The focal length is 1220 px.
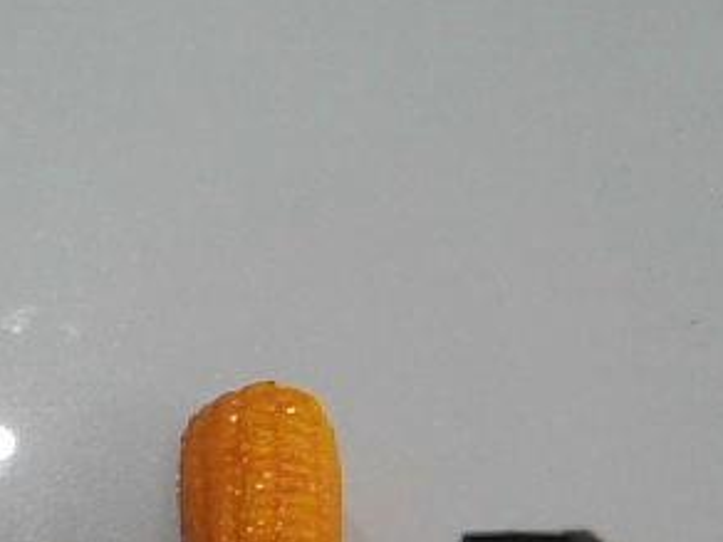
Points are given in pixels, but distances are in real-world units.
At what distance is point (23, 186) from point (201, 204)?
0.211 ft

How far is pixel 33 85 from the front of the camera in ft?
1.500

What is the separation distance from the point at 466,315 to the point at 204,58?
0.499 feet

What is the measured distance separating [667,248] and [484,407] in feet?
0.304

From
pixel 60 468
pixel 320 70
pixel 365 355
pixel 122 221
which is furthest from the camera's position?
pixel 320 70

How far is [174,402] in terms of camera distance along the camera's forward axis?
0.375 m

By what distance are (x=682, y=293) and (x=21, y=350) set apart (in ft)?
0.709

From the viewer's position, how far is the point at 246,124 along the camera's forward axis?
17.75 inches

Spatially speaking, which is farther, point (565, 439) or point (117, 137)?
point (117, 137)

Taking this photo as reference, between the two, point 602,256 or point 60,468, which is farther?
point 602,256

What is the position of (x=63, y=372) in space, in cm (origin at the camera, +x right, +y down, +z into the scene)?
(-9.4, 3.2, 37.8)

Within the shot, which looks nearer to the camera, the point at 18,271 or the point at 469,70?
the point at 18,271

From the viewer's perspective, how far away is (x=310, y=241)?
41.9cm

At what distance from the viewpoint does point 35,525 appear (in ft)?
1.133

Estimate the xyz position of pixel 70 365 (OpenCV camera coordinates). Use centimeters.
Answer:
(-9.2, 3.0, 38.0)

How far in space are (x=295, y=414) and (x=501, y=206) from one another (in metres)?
0.140

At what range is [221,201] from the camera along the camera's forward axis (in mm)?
427

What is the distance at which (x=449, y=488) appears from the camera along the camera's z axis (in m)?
0.363

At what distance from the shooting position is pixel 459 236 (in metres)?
0.424

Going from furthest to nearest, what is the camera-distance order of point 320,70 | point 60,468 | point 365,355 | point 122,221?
point 320,70
point 122,221
point 365,355
point 60,468

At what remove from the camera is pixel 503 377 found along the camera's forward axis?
1.276 feet

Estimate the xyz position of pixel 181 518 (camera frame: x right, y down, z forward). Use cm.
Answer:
(-4.8, 6.6, 32.0)

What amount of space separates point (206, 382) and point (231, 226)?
65mm
